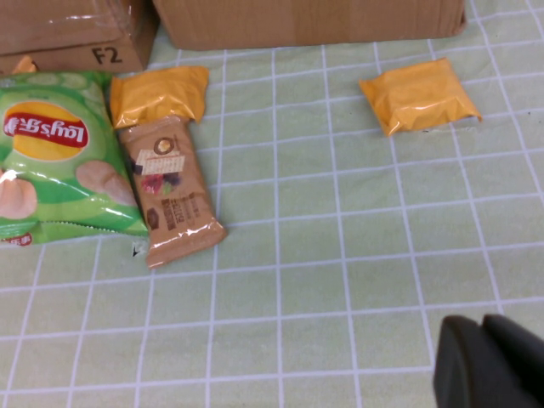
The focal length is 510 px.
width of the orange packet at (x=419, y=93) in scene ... 7 cm.
